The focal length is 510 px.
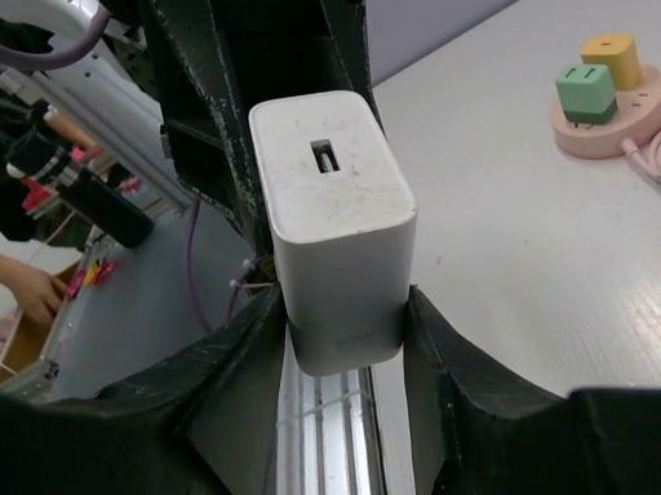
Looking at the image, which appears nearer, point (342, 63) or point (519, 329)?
point (342, 63)

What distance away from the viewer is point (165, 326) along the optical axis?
2.290ft

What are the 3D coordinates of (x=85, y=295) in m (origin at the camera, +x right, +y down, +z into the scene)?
(-0.428, 0.085, 0.917)

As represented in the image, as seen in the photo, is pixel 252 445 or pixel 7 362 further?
pixel 7 362

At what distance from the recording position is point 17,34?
434 mm

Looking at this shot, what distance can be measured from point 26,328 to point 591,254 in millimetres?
1228

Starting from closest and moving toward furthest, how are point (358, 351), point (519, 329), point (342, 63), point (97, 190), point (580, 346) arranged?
point (358, 351) → point (342, 63) → point (580, 346) → point (519, 329) → point (97, 190)

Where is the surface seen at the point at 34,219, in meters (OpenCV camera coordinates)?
(-0.821, -0.078, 1.452)

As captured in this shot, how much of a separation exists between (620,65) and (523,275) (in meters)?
0.201

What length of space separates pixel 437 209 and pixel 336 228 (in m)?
0.445

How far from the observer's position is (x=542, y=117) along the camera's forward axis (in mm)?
520

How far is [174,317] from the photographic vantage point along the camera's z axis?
699mm

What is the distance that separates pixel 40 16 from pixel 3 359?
0.967 m

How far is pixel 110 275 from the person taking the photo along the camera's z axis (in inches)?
35.96

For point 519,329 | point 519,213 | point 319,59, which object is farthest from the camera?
point 519,213

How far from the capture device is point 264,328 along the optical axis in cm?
11.2

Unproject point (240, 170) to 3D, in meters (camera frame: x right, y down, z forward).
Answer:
(-0.024, -0.021, 0.140)

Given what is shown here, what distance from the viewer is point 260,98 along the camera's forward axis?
194 millimetres

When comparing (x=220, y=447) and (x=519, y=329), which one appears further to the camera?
(x=519, y=329)

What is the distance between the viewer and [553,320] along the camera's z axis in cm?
38.0

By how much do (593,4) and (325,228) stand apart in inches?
25.68

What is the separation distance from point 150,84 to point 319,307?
0.264 m

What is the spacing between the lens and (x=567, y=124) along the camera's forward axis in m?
0.452
